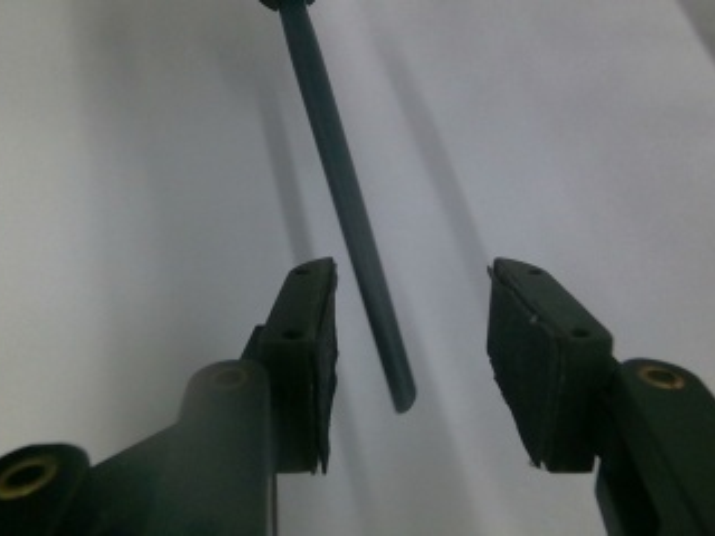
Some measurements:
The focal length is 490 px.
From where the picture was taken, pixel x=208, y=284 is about 7 inches away.
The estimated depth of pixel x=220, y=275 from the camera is 7 inches.
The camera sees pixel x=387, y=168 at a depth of 7 inches.
